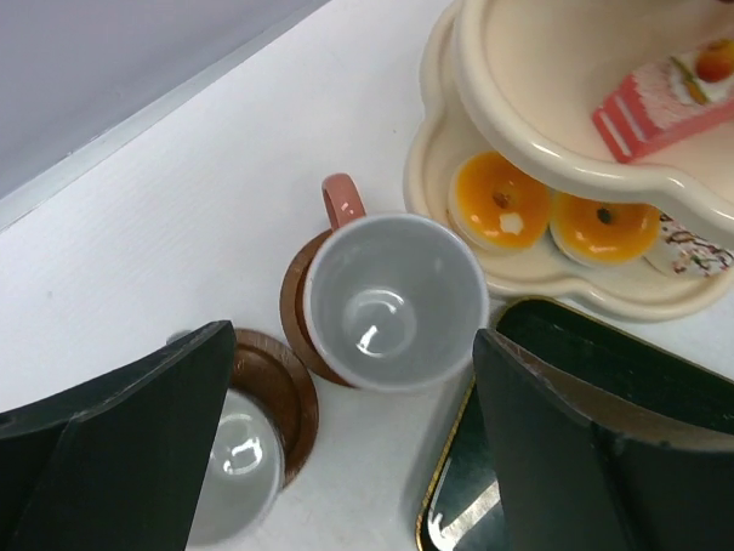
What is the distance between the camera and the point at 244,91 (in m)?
0.34

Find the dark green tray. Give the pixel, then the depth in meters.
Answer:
(625, 344), 0.311 meters

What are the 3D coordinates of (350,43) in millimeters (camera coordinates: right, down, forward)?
(-13, -173, 357)

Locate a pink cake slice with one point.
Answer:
[680, 89]

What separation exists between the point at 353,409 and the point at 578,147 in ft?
0.66

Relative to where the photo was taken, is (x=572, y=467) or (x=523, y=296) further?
(x=523, y=296)

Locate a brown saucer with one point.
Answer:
[295,311]

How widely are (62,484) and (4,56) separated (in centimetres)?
27.7

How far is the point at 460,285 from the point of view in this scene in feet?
0.73

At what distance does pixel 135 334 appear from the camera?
0.995ft

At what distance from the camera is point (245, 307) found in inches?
12.28

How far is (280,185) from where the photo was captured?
13.02 inches

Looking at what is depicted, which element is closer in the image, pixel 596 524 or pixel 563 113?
pixel 596 524

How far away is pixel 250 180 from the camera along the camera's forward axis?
0.33 m

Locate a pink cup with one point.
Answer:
(394, 304)

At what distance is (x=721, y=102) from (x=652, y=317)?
0.18 m

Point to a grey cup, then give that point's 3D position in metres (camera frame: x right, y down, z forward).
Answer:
[240,461], at (-0.059, 0.088, 0.222)

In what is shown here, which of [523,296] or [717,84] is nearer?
[717,84]

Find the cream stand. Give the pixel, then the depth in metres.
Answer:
(552, 107), 0.208 metres

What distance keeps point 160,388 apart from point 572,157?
175mm

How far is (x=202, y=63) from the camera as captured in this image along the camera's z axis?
0.35 meters

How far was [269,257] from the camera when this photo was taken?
0.32m

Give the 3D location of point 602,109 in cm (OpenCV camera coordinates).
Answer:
(9.9, -7.0, 20.0)
